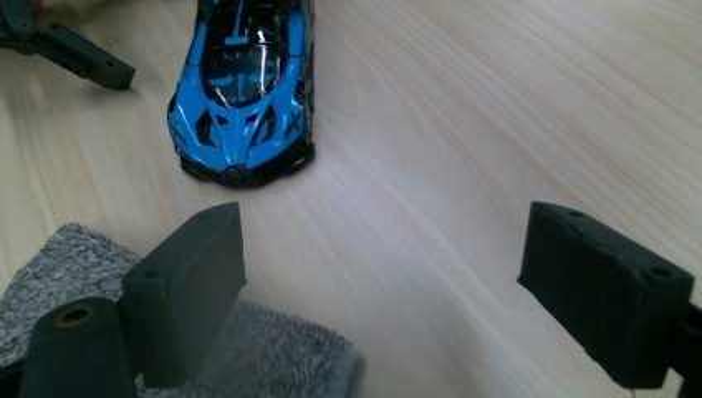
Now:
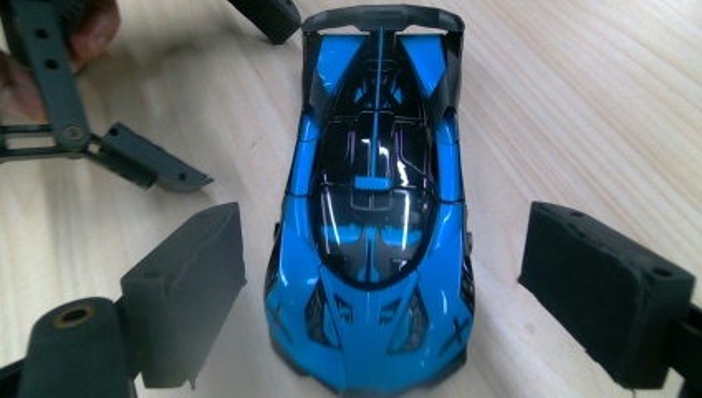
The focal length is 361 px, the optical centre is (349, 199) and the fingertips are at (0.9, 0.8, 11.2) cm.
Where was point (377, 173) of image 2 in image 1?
[239, 34]
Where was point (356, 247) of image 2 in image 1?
[230, 85]
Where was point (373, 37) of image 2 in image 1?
out of view
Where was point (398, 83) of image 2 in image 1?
out of view
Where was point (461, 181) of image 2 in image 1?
[305, 45]
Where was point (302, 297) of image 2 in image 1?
[193, 118]
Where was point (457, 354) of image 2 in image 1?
[297, 137]
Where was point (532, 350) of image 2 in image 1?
[362, 149]
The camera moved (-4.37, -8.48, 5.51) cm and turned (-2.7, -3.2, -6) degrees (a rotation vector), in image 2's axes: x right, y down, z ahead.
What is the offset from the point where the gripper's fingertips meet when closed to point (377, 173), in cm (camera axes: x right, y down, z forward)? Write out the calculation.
Same point in image 1: (239, 34)
Lens distortion: small
Corrected for the turn = (239, 34) rotated by (2.7, 3.2, 6) degrees = (277, 6)
Parallax in y = 6 − 173 = -167 px
Pixels from centre = 6 − 199 = -193 px
Depth = (focal length × move down − pixels from centre × move ahead) ÷ parallax = (361 × (-8.48) − (-193) × 5.51) ÷ (-167) = (-3061.28 − (-1063.43)) ÷ (-167) = -1997.85 ÷ (-167) = 12.0 cm
Right of the camera = (x − centre x) × depth ÷ focal length = (377 − 349) × 12.0 ÷ 361 = 0.9 cm
Down from the camera = (y − centre y) × depth ÷ focal length = (173 − 199) × 12.0 ÷ 361 = -0.9 cm
Offset = (right, down, depth) − fingertips = (0.9, -0.9, 12.0) − (0.9, 0.8, 11.2) = (0.0, -1.7, 0.8) cm
Would closing now pinch that exact spot? maybe
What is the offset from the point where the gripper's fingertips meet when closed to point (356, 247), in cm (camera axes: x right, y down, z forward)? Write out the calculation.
Same point in image 1: (230, 85)
Lens distortion: small
Corrected for the turn = (230, 85) rotated by (2.7, 3.2, 6) degrees = (264, 57)
Parallax in y = 57 − 247 = -190 px
Pixels from centre = 57 − 199 = -142 px
Depth = (focal length × move down − pixels from centre × move ahead) ÷ parallax = (361 × (-8.48) − (-142) × 5.51) ÷ (-190) = (-3061.28 − (-782.42)) ÷ (-190) = -2278.86 ÷ (-190) = 12.0 cm
Right of the camera = (x − centre x) × depth ÷ focal length = (356 − 349) × 12.0 ÷ 361 = 0.2 cm
Down from the camera = (y − centre y) × depth ÷ focal length = (247 − 199) × 12.0 ÷ 361 = 1.6 cm
Offset = (right, down, depth) − fingertips = (0.2, 1.6, 12.0) − (0.9, 0.8, 11.2) = (-0.7, 0.8, 0.8) cm
Would closing now pinch that exact spot? maybe
